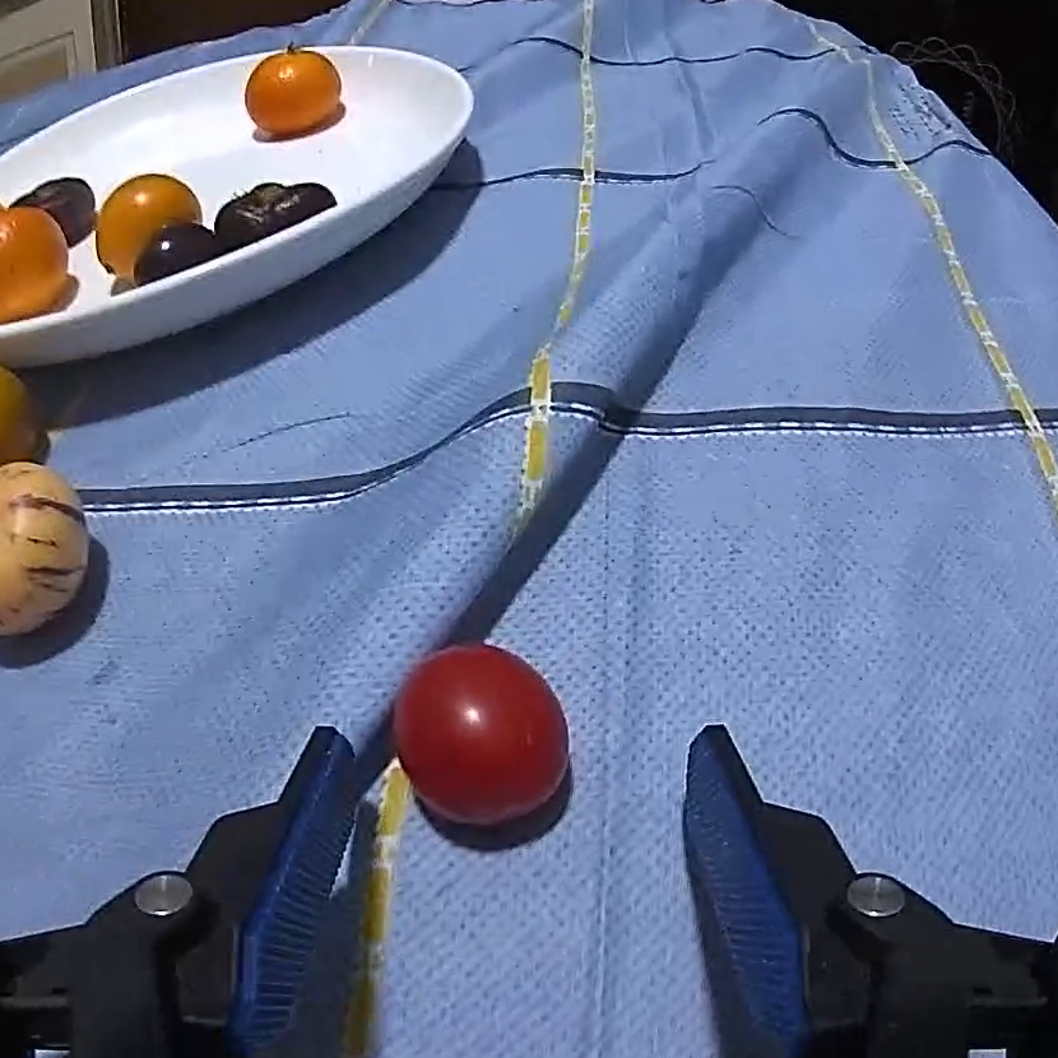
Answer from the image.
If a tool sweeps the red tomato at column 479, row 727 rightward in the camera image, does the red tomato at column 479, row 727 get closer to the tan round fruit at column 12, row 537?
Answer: No
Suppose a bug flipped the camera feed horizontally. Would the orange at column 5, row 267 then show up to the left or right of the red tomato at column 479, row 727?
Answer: Right
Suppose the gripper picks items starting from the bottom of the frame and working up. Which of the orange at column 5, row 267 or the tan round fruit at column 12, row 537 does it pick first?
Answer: The tan round fruit
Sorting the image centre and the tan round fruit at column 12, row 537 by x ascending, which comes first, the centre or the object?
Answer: The object
